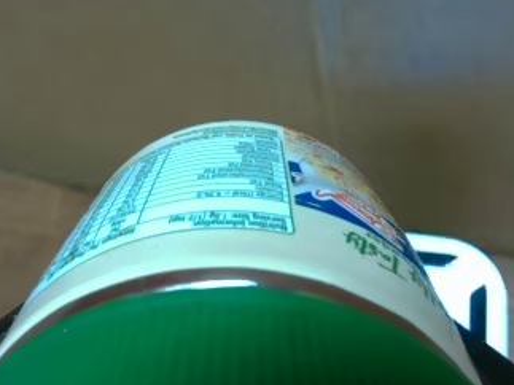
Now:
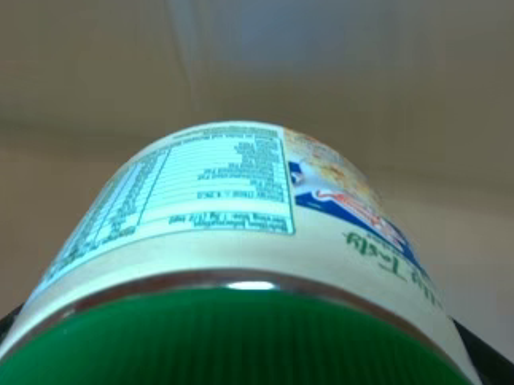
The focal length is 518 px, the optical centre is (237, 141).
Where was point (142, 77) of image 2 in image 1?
[248, 112]
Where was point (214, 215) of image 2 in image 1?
moved
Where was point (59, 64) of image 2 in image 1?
[136, 100]
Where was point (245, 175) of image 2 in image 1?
moved
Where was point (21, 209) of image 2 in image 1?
hidden
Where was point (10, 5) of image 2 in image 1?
[69, 16]
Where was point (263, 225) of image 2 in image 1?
moved
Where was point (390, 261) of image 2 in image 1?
on the gripper
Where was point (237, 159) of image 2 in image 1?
moved
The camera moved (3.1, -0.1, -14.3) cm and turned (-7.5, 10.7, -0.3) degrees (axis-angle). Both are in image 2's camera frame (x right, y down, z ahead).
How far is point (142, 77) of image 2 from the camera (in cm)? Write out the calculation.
Same point in image 1: (248, 112)
Lens distortion: small
Corrected for the turn = (248, 112) rotated by (7.5, -10.7, 0.3) degrees = (150, 42)
Parallax in y = 42 - 77 = -35 px
Pixels from centre = 42 - 141 = -99 px
Depth = (focal length · move down - pixels from centre · move ahead) / parallax = (518 · (-0.1) - (-99) · (-14.3)) / (-35) = (-51.8 - 1415.7) / (-35) = -1467.5 / (-35) = 41.9 cm
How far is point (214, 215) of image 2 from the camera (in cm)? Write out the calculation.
Same point in image 1: it moved, so can't triangulate
Estimated depth ≈ 7.5 cm
